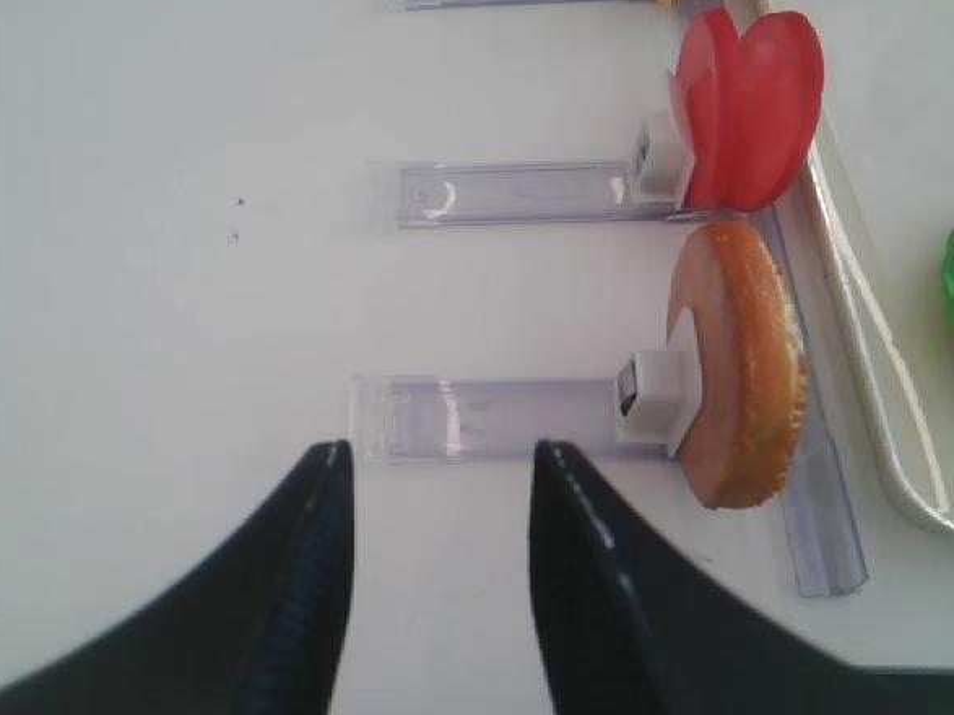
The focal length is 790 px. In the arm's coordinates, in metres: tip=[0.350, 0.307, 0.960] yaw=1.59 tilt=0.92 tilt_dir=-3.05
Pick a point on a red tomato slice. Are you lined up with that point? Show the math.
Red tomato slice: pixel (711, 57)
Going straight down, the gripper lands at: (486, 641)
Offset right in the image ≈ 0.097 m
Offset up in the image ≈ 0.196 m
Image right, in the arm's axes = (cos(yaw), sin(yaw)) = (cos(1.59), sin(1.59)) = (-0.019, 1.000)
Image up, in the arm's axes = (-sin(yaw), cos(yaw)) = (-1.000, -0.019)
Move = offset right * image right + offset up * image up = 0.097 * (-0.019, 1.000) + 0.196 * (-1.000, -0.019) = (-0.198, 0.093) m
Target = tip + move = (0.350, 0.307) + (-0.198, 0.093) = (0.152, 0.400) m
Length of the move = sqrt((-0.198)^2 + 0.093^2) = 0.219 m
Lined up (within 0.02 m)? 0.219 >= 0.02, so no
